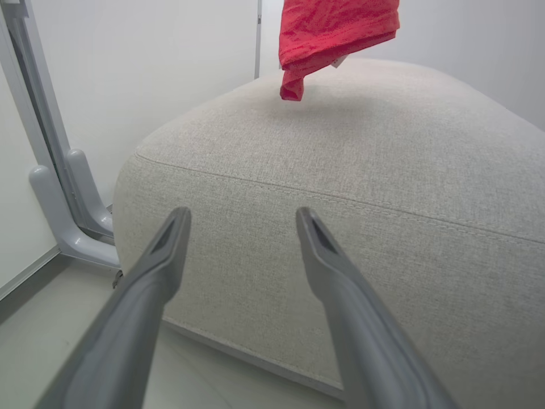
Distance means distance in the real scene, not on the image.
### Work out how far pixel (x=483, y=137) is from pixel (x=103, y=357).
366 millimetres

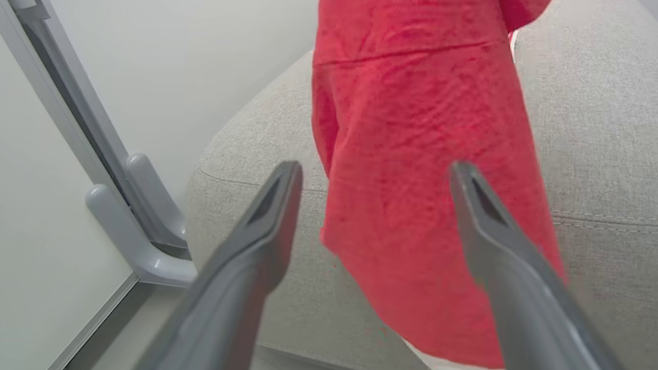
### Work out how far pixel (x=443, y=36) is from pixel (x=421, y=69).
16 millimetres

